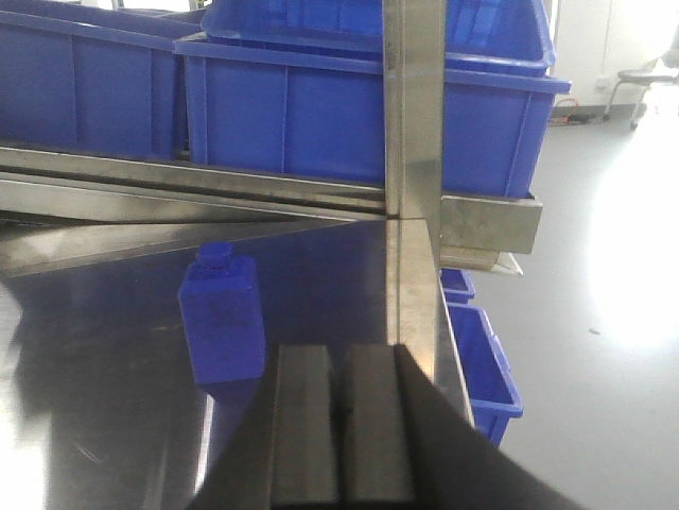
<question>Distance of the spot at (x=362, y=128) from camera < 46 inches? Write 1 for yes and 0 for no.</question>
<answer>1</answer>
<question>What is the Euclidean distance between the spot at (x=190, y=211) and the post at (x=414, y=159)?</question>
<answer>around 10.6 inches</answer>
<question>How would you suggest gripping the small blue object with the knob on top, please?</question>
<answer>Gently, by its opposite sides</answer>
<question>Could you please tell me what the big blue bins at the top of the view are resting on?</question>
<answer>A metal shelf</answer>
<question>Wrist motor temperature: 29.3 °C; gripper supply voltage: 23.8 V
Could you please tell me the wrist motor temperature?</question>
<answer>The wrist motor temperature is 29.3 °C.</answer>
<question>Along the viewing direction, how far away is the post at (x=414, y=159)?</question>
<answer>around 22.5 inches</answer>
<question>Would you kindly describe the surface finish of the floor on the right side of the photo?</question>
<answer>Smooth and shiny, with bright reflections</answer>
